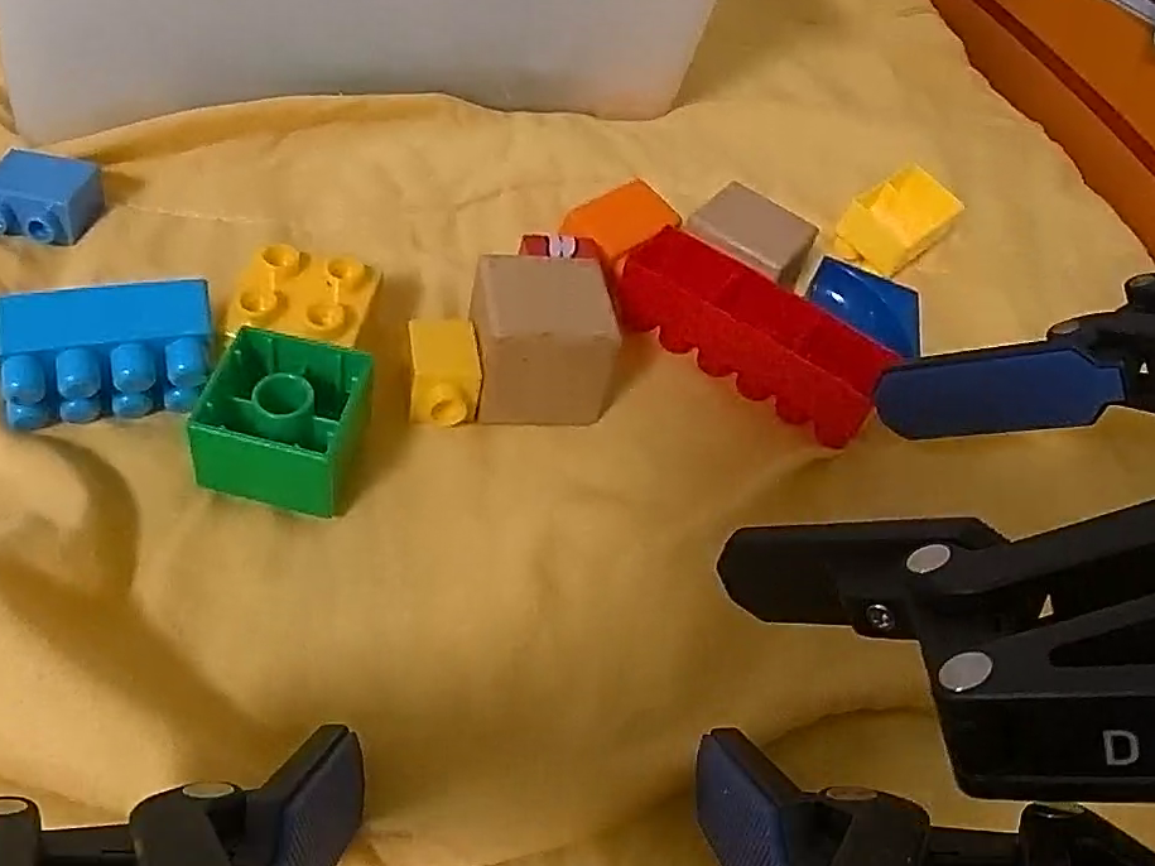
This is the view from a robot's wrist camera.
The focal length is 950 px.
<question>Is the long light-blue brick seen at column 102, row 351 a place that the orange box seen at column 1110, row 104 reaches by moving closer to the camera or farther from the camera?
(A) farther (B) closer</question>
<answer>(B) closer</answer>
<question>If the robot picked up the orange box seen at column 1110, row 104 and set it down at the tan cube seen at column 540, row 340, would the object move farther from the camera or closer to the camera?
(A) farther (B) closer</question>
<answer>(B) closer</answer>
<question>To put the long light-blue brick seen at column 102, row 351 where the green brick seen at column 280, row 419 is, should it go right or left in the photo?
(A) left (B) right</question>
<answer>(B) right</answer>
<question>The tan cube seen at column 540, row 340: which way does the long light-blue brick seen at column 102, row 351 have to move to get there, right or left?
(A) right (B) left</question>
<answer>(A) right</answer>
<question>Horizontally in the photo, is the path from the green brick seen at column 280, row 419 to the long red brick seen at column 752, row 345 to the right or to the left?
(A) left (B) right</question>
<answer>(B) right</answer>
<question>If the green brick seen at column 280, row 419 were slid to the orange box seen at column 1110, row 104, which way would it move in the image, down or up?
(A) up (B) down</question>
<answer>(A) up</answer>
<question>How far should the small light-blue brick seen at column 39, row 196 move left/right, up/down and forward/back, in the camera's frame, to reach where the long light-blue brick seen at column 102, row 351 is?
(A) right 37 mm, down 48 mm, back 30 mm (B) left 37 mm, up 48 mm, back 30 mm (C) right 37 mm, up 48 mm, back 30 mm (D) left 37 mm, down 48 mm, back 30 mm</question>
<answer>(A) right 37 mm, down 48 mm, back 30 mm</answer>
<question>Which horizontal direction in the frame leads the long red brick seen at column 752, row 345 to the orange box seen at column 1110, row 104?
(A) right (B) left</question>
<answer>(A) right</answer>
